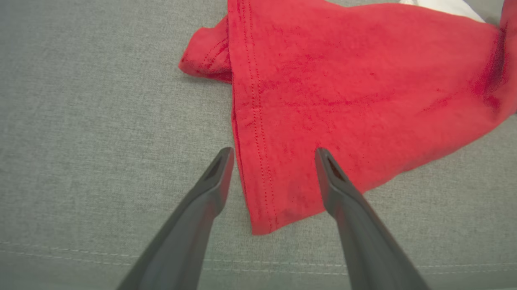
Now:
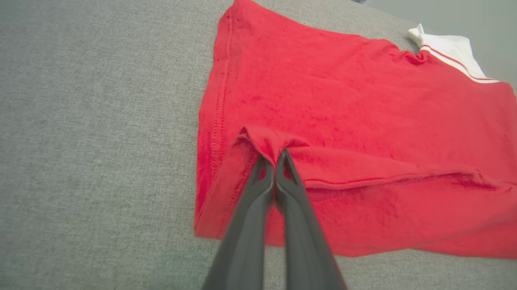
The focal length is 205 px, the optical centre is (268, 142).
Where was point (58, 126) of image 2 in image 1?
[113, 15]
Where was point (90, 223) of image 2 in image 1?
[141, 75]
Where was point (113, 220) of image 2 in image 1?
[159, 73]
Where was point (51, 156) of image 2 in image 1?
[109, 33]
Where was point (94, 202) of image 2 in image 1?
[144, 62]
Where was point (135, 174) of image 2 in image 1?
[175, 44]
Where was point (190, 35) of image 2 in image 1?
out of view
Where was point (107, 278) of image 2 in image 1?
[155, 113]
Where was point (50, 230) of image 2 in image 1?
[110, 79]
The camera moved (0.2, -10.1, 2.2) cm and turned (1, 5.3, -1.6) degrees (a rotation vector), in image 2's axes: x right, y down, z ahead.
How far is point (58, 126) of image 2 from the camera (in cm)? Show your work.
Match in image 1: (113, 15)
Lens distortion: too large to triangulate
Depth by eye ≈ 13.7 cm
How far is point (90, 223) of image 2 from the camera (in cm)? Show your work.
Match in image 1: (141, 75)
Lens distortion: too large to triangulate
Depth by eye ≈ 12.0 cm
